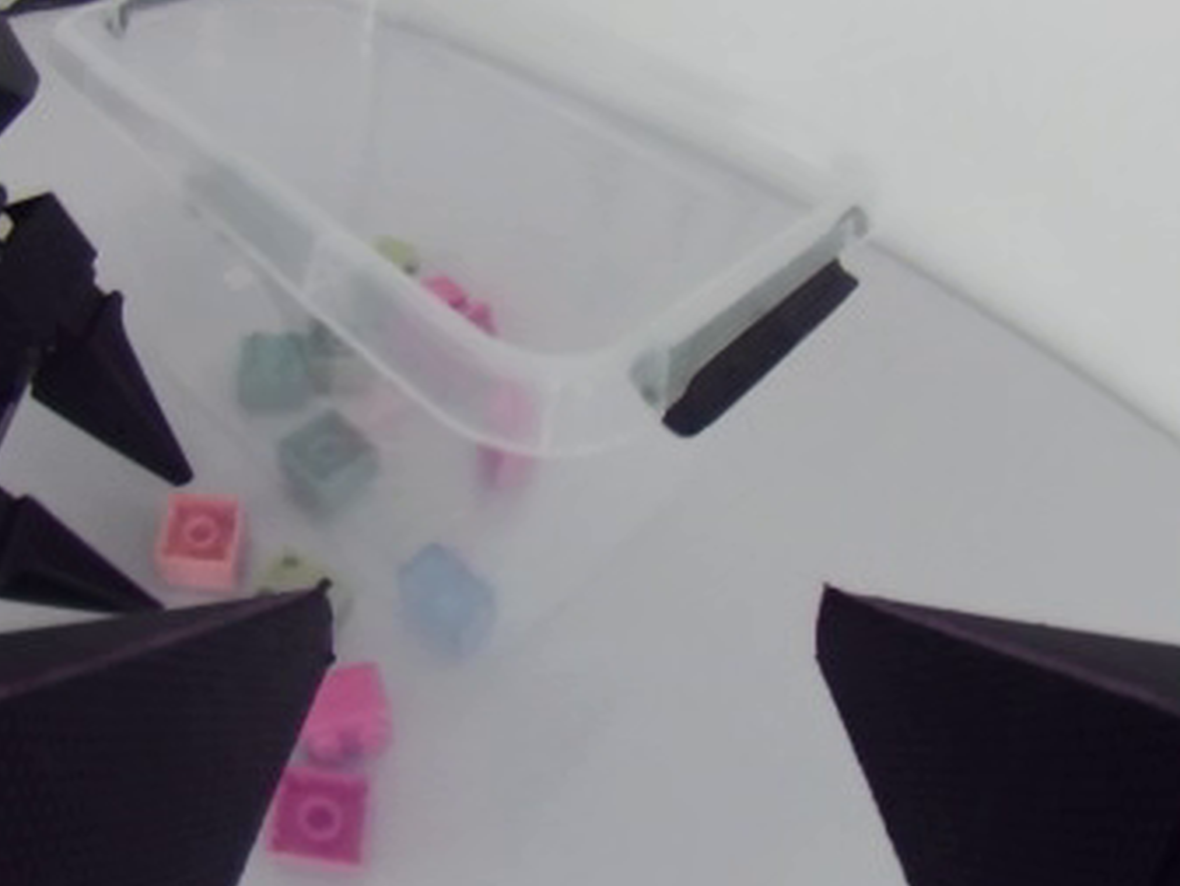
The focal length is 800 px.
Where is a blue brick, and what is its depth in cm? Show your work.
Position in the image: (449, 604)
Edges: (406, 563), (485, 643)
Span in pixels = √((485 − 406)² + (643 − 563)²) = 112 px
True span ≈ 4.1 cm
Distance = focal length × true span ÷ span in pixels = 800 × 4.1 ÷ 112 = 29.3 cm
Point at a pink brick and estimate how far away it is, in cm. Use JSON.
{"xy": [201, 537], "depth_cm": 28.4}
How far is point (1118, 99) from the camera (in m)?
0.43
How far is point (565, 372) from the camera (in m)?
0.15
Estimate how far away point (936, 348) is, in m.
0.51
